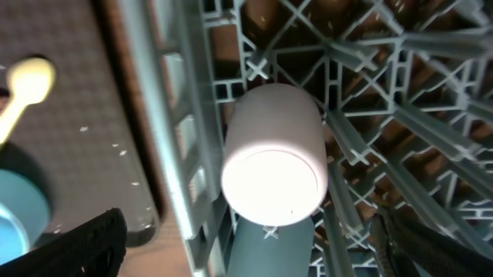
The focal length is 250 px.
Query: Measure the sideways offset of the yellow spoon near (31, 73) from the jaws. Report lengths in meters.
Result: left: 0.199 m
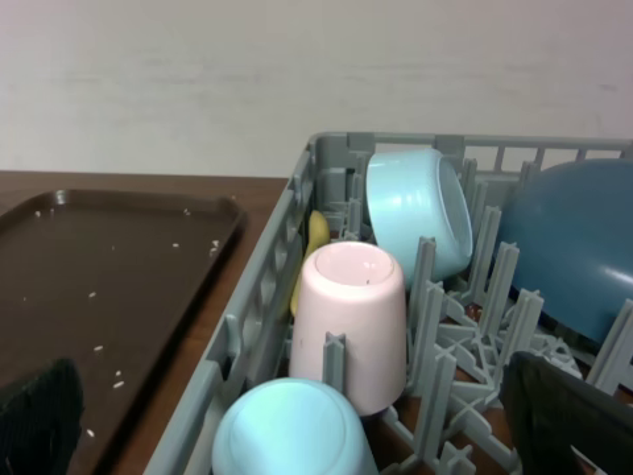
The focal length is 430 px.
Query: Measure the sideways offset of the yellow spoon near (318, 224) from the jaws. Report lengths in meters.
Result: right: 0.032 m
